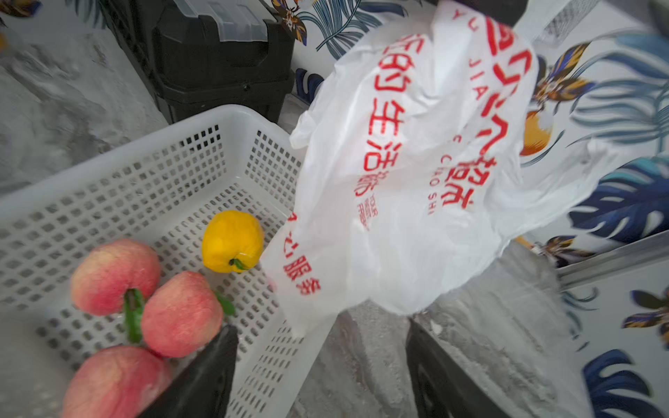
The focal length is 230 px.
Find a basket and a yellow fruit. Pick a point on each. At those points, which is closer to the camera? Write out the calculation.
Basket: at (108, 174), depth ≈ 22.8 cm
Yellow fruit: at (232, 241), depth ≈ 27.1 cm
Depths: 22.8 < 27.1
Answer: basket
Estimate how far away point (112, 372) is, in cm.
18.2
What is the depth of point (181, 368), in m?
0.241
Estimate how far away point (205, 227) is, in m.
0.326
